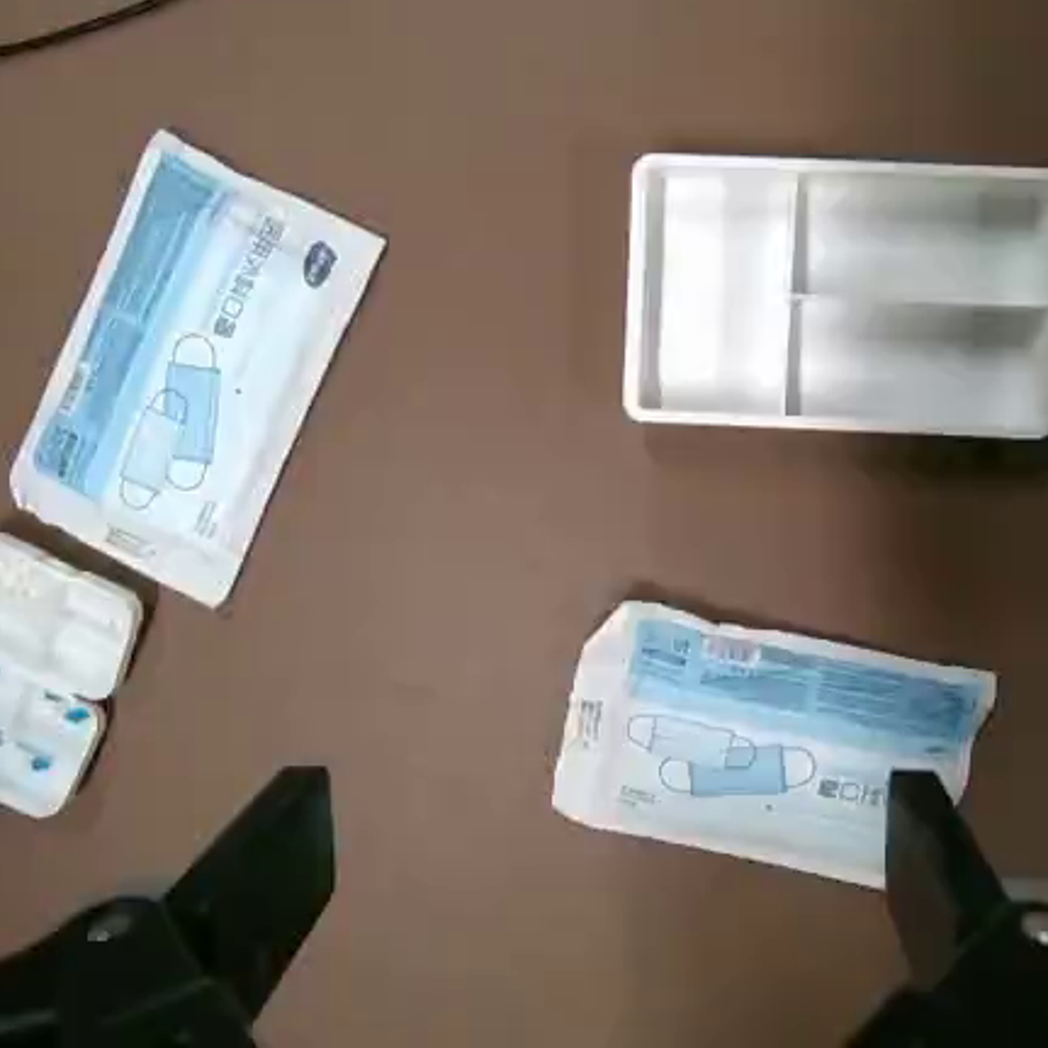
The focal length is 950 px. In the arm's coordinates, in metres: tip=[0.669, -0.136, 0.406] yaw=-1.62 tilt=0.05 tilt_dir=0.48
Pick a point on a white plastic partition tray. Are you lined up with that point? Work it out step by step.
White plastic partition tray: pixel (842, 295)
Where the gripper would land: (680, 506)
Gap right in the picture ≈ 0.092 m
Gap up in the picture ≈ 0.122 m
Picture right, in the arm's axes = (cos(yaw), sin(yaw)) = (cos(-1.62), sin(-1.62)) = (-0.049, -0.999)
Picture up, in the arm's axes = (-sin(yaw), cos(yaw)) = (0.999, -0.049)
Move = gap right · picture right + gap up · picture up = 0.092 · (-0.049, -0.999) + 0.122 · (0.999, -0.049) = (0.117, -0.098) m
Goal = tip + move = (0.669, -0.136) + (0.117, -0.098) = (0.786, -0.234) m
Distance to move = √(0.117² + (-0.098)²) = 0.153 m
Lined up (within 0.02 m)? 0.153 ≥ 0.02, so no
